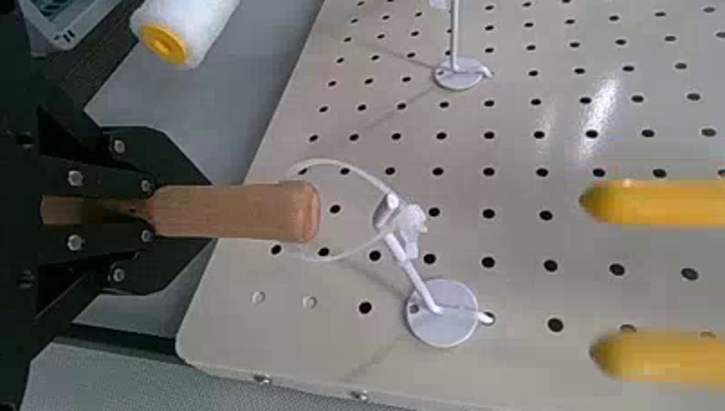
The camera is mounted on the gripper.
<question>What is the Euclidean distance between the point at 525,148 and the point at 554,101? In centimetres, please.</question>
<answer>4.5</answer>
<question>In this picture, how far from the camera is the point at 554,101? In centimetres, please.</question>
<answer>24.5</answer>
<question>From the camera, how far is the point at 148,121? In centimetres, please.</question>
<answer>37.8</answer>
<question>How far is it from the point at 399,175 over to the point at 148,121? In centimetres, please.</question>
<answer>27.5</answer>
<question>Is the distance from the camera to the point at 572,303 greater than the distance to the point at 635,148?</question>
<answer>No</answer>
